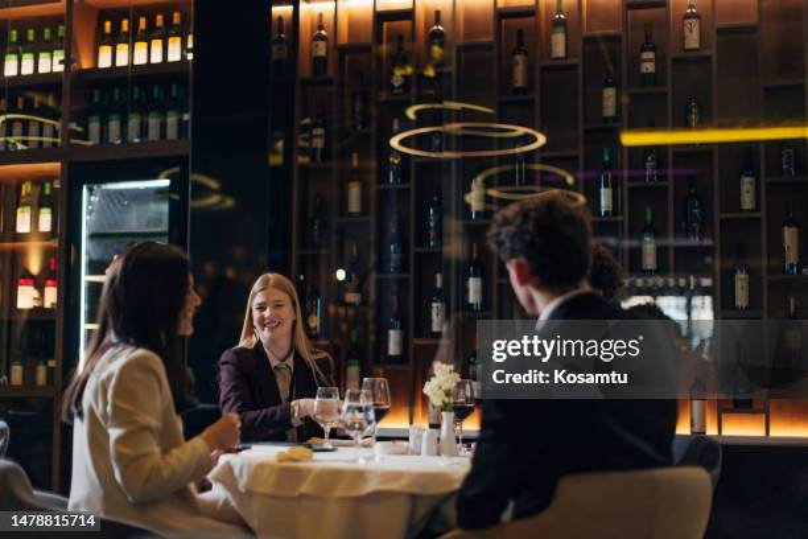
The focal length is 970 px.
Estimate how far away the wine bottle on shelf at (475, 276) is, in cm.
490.2
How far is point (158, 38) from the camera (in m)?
5.14
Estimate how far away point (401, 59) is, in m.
5.09
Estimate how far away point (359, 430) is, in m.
2.61
